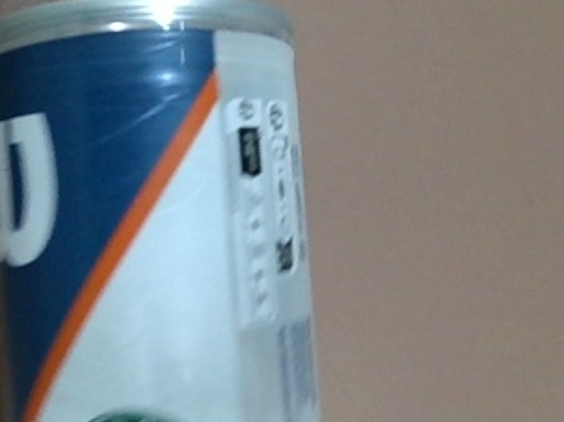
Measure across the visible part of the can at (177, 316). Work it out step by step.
Actual size ≈ 6.7 cm
Edges: (8, 328), (309, 308)
Apparent size = √((309 − 8)² + (328 − 308)²) = 302 px
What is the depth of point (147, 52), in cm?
14.6
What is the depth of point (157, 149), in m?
0.146
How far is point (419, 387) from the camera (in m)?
0.238
